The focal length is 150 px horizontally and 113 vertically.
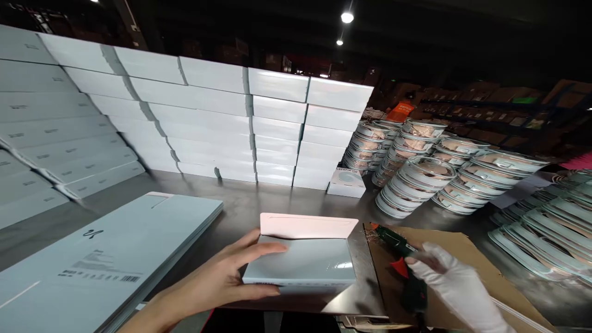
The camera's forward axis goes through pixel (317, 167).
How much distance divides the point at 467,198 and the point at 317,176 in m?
0.59

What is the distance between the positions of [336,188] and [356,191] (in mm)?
79

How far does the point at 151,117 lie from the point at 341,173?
66.0 centimetres

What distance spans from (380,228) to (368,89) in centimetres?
46.0

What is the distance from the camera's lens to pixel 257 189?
626mm

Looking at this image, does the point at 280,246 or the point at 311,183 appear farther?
the point at 311,183

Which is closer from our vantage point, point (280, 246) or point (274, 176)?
point (280, 246)

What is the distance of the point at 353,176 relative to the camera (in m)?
0.63

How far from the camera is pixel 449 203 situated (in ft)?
1.96

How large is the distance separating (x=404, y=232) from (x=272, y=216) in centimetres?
45.0

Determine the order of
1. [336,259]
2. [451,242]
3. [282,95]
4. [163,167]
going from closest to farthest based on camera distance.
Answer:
1. [336,259]
2. [282,95]
3. [451,242]
4. [163,167]

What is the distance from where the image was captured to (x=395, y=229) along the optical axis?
467 mm

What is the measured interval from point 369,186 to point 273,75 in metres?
0.71

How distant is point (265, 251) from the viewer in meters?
0.20

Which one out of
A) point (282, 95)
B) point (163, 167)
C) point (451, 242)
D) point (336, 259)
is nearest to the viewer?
point (336, 259)

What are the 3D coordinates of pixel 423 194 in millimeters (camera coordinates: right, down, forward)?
(310, 105, 431)

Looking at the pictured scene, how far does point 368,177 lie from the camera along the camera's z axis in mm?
805

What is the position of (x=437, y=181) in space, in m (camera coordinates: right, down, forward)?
(0.318, 0.048, 0.389)

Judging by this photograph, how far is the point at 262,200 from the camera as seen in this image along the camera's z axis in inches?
26.06

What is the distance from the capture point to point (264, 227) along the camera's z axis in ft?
0.71

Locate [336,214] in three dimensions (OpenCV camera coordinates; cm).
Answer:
(8.0, 27.5, 65.3)

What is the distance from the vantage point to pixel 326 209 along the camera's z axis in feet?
2.14
